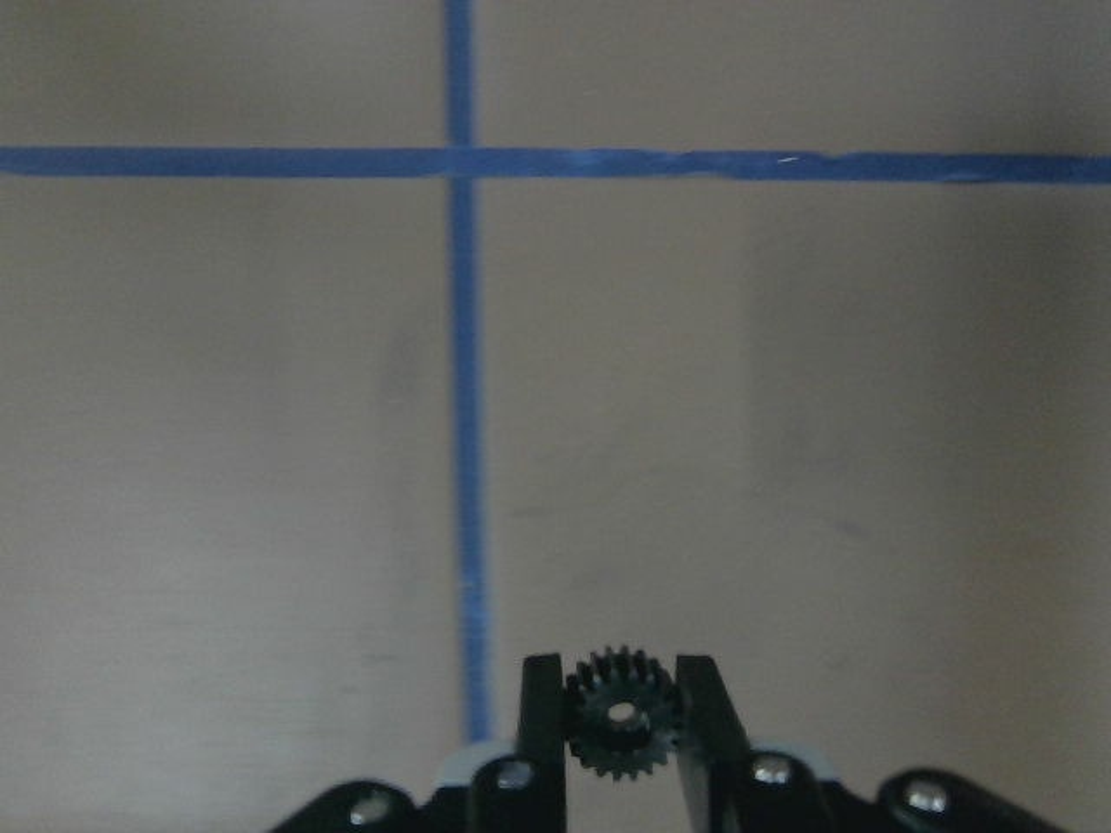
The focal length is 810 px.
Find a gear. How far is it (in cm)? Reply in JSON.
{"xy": [622, 701], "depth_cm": 13.9}
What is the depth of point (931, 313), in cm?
27.0
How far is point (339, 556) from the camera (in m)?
0.27
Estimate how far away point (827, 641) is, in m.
0.28
